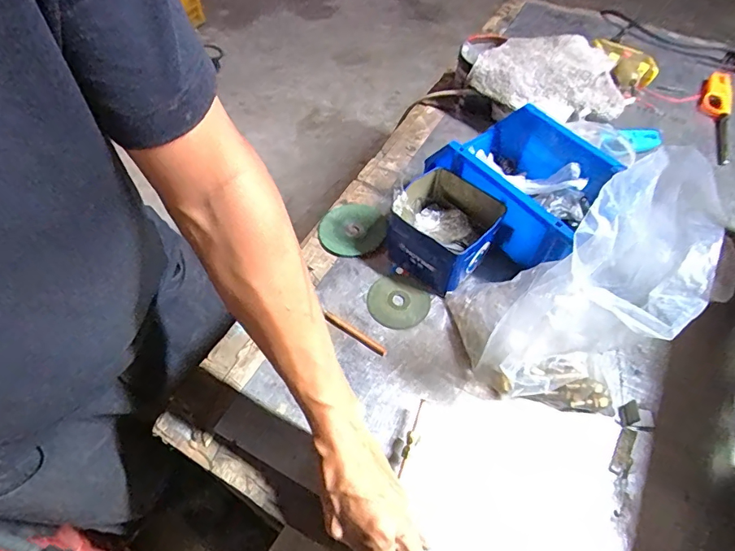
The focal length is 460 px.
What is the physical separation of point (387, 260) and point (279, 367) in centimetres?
28.5

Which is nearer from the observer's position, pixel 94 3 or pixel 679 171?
pixel 94 3

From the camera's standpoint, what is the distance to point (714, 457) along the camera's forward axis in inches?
19.49

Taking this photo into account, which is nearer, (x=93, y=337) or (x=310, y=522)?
(x=93, y=337)

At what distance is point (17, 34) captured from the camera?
19.6 cm

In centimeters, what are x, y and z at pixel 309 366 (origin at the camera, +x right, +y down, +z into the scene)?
(-4.6, 7.2, 36.3)

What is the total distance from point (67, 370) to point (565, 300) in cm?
41.2

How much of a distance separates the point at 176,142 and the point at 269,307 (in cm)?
13.0

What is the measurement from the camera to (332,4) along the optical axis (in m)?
2.315

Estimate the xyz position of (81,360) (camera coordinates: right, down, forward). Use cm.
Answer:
(-23.0, 6.8, 36.8)

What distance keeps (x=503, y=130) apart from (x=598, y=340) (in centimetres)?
39.2

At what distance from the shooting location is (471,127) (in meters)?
0.780

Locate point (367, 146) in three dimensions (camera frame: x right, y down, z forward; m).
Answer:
(0.002, -0.504, 1.792)

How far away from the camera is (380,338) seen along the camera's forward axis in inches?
22.00

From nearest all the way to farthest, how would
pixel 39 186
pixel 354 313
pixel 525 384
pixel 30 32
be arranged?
pixel 30 32 → pixel 39 186 → pixel 525 384 → pixel 354 313

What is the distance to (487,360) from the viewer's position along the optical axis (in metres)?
0.512

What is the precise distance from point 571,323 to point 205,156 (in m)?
0.328

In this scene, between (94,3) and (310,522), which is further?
(310,522)

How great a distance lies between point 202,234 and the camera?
31.8 cm

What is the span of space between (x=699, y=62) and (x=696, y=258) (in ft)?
2.542

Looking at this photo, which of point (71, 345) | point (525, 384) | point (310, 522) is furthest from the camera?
point (310, 522)

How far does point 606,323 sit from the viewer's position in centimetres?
38.5

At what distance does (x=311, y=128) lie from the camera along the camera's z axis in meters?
1.877
